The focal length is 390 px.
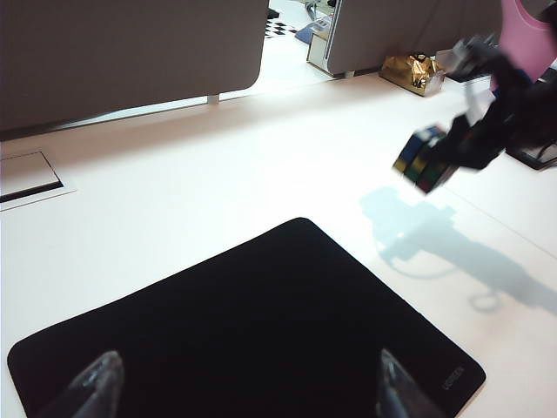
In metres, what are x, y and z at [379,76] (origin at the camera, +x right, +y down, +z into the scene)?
(0.251, -0.361, 1.070)

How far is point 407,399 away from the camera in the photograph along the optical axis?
0.080 meters

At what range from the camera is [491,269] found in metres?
0.541

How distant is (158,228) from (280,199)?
178 mm

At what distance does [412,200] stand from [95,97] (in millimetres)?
521

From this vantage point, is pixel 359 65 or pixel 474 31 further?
pixel 474 31

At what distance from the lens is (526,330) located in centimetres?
46.9

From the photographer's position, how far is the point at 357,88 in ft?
3.193

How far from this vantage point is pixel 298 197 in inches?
23.32

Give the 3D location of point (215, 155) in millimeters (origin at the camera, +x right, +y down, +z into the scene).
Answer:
(-115, -89, 640)

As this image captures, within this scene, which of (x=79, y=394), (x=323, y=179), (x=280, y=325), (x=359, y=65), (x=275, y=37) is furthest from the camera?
(x=275, y=37)

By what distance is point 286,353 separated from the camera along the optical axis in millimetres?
388

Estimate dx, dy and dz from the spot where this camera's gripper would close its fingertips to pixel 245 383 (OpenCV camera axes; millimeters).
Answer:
(-27, 119, 264)

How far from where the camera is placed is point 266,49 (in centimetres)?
107.9

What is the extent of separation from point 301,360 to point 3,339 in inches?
10.72

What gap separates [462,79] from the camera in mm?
1153

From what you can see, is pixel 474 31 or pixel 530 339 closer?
pixel 530 339

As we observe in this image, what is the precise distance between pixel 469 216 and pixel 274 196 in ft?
1.026

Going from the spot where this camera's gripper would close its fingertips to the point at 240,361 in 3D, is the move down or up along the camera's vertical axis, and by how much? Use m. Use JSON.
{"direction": "down", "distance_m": 0.106}

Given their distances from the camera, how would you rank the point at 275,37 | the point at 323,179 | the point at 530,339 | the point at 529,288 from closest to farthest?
the point at 530,339
the point at 529,288
the point at 323,179
the point at 275,37

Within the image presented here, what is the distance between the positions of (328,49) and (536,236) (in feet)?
1.923

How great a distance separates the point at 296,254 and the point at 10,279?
307mm

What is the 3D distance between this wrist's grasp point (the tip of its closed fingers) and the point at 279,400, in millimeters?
289

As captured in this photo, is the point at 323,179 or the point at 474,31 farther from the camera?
the point at 474,31

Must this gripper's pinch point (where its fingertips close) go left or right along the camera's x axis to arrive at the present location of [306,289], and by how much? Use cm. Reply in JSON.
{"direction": "right", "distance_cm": 3.3}

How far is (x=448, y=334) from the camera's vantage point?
1.456ft

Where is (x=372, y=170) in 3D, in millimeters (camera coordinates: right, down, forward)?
(152, -69, 690)
